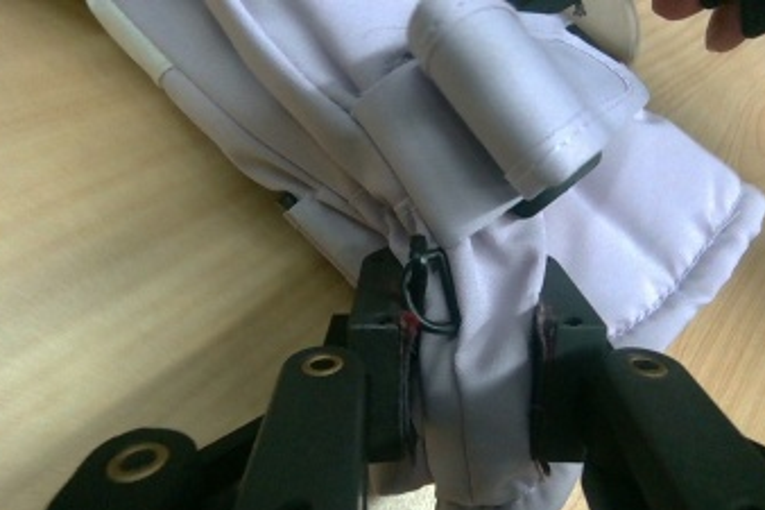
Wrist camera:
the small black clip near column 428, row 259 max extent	2 cm
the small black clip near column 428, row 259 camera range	9 cm
